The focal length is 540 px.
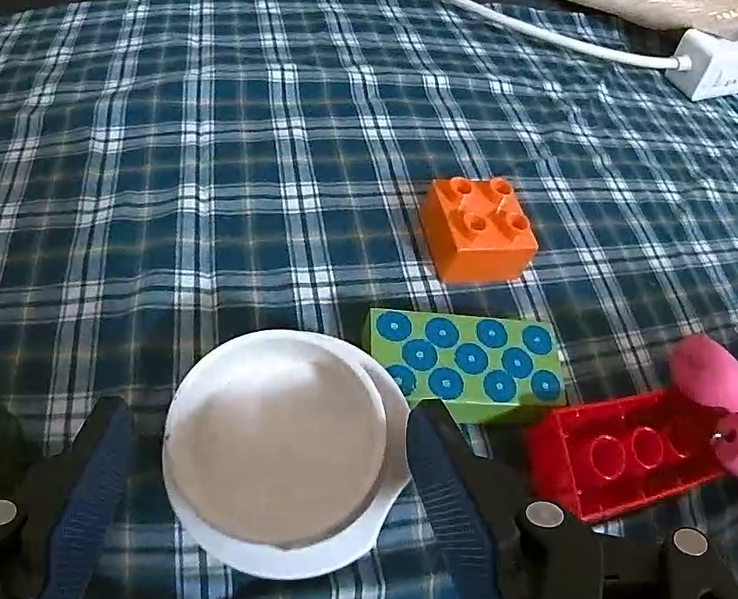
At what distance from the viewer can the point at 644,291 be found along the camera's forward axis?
0.201m

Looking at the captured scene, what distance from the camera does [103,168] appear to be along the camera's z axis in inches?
7.22

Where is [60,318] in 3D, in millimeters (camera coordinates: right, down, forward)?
(-94, 7, 147)

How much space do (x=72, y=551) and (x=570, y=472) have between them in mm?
113

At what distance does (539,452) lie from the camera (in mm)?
140

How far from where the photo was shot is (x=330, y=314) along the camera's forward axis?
0.549 ft

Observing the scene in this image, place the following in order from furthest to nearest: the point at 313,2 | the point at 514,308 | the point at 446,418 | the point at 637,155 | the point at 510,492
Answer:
the point at 313,2, the point at 637,155, the point at 514,308, the point at 446,418, the point at 510,492

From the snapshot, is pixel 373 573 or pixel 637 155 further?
pixel 637 155

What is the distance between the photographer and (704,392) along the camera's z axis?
0.439ft

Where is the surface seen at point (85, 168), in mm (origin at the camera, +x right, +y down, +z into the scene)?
(-108, -50, 181)

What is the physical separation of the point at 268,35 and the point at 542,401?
223 millimetres

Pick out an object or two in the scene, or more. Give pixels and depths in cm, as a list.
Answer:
- white lid (279,450): 11.4 cm

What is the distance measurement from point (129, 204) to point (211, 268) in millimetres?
42

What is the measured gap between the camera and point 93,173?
181 millimetres

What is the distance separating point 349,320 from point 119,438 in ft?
0.279

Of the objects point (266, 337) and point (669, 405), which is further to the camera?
point (669, 405)

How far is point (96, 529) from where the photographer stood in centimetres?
8.2

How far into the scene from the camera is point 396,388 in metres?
0.125
